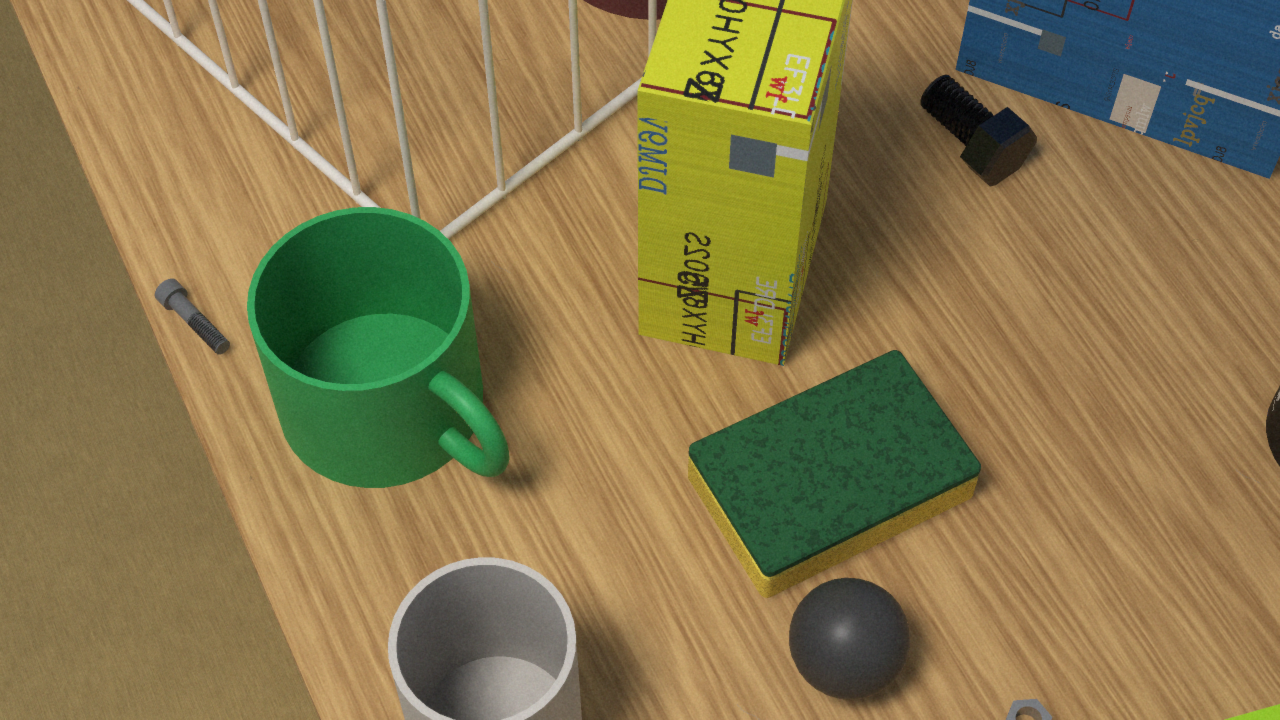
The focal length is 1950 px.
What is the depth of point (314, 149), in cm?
92.0
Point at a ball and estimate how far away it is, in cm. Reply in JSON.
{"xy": [849, 638], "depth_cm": 73.7}
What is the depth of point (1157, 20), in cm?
86.2
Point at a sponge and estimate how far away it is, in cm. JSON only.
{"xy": [832, 472], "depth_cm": 79.7}
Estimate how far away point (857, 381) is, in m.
0.82
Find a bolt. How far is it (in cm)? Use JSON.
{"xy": [980, 130], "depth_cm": 88.7}
